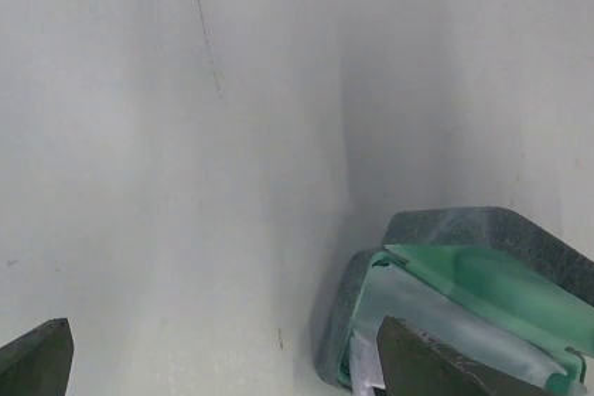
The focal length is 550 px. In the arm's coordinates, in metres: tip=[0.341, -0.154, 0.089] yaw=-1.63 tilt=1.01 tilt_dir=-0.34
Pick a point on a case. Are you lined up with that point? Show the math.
Case: at (508, 236)
Spot straight below the gripper: (145, 310)
Offset right in the image: about 0.109 m
Offset up in the image: about 0.025 m
Image right, in the arm's axes = (cos(yaw), sin(yaw)) = (cos(-1.63), sin(-1.63)) = (-0.059, -0.998)
Image up, in the arm's axes = (-sin(yaw), cos(yaw)) = (0.998, -0.059)
Move = offset right * image right + offset up * image up = 0.109 * (-0.059, -0.998) + 0.025 * (0.998, -0.059) = (0.019, -0.110) m
New position = tip + move = (0.341, -0.154) + (0.019, -0.110) = (0.360, -0.264) m
Distance to move = sqrt(0.019^2 + (-0.110)^2) = 0.112 m
Lined up (within 0.02 m)? 0.112 >= 0.02, so no
